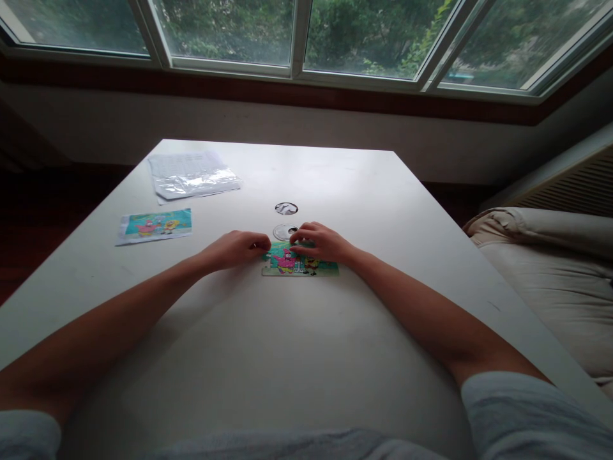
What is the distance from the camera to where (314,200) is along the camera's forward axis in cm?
56.7

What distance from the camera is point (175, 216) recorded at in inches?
17.90

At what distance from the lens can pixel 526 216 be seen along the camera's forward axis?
112.5 centimetres

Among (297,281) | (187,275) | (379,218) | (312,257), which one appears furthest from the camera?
(379,218)

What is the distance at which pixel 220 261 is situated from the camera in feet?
1.011

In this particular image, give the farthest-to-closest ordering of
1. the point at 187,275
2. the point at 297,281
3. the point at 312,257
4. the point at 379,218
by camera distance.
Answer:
the point at 379,218
the point at 312,257
the point at 297,281
the point at 187,275

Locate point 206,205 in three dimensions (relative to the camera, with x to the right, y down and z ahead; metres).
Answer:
(-0.260, -0.085, 0.493)

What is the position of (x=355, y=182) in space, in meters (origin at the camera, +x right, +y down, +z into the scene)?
(0.157, -0.202, 0.660)

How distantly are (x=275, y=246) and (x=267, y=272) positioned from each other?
0.076m

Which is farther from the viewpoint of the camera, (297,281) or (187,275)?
(297,281)

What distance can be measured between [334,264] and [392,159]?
662 millimetres

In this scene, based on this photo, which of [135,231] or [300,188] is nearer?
[135,231]

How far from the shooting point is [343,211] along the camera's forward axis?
1.789ft

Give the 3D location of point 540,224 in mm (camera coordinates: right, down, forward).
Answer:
(1190, -40, 1129)

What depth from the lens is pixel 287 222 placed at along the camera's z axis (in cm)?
48.5

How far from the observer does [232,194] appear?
53.8 cm

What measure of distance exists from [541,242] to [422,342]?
139.3cm

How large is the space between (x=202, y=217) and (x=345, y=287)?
0.382 metres

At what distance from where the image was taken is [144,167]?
0.575 meters

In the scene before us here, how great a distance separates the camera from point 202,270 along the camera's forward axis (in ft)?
0.964

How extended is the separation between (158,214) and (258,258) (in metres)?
0.296

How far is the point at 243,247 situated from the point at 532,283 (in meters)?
1.475

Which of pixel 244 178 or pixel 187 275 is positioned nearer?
pixel 187 275
